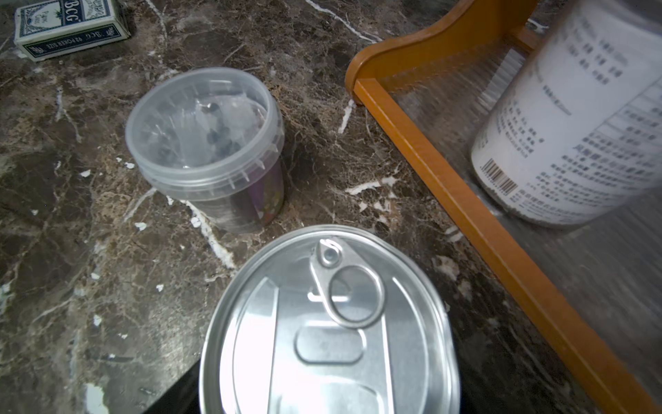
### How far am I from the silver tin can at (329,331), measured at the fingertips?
2.7 cm

